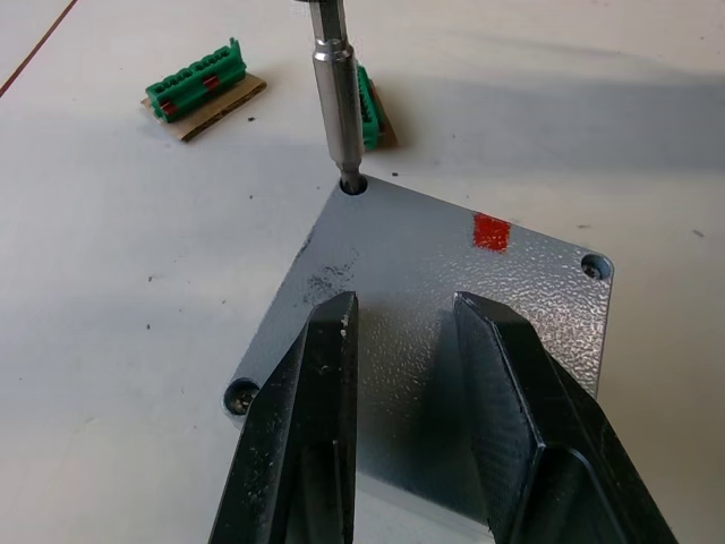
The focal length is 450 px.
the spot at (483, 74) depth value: 22.2cm.
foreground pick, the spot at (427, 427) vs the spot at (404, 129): The spot at (427, 427).
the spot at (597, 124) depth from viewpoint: 21.1cm.
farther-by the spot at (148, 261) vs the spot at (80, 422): 2.8cm.
